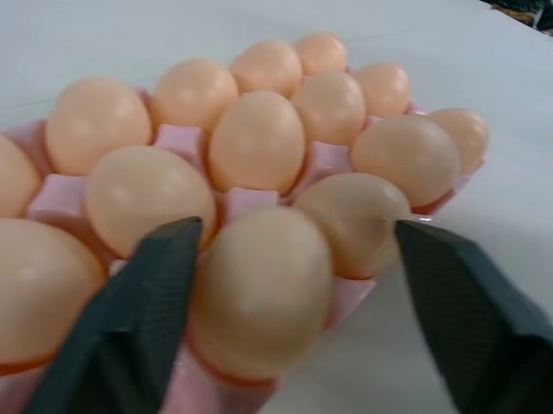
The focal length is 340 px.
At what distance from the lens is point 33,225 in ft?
0.332

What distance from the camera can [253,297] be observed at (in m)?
0.083

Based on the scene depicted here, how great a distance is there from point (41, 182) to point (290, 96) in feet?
0.367

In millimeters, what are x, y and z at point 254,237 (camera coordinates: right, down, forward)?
(-6, 8, 93)

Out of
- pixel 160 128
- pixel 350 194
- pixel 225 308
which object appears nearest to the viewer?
pixel 225 308

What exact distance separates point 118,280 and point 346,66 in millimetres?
181

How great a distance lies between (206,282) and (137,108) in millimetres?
83

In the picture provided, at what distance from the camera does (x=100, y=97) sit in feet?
0.417

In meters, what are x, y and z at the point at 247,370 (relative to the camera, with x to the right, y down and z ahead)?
(-0.008, 0.042, 0.088)

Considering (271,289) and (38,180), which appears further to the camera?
(38,180)

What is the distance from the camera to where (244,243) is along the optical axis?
0.300 feet

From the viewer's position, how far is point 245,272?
83 millimetres

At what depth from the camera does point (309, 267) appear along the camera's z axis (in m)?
0.089

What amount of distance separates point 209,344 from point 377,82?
6.46 inches

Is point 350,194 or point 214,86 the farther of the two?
point 214,86

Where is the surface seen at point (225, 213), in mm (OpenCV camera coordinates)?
(-18, 1, 121)

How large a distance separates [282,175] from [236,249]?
0.046 metres

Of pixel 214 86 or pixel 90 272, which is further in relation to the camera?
pixel 214 86

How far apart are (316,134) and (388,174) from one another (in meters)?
0.036

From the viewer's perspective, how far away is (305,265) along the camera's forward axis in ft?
0.290

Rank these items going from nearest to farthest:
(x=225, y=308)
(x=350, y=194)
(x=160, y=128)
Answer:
(x=225, y=308) → (x=350, y=194) → (x=160, y=128)

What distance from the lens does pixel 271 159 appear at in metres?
0.124

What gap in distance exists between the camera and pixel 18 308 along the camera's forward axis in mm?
88
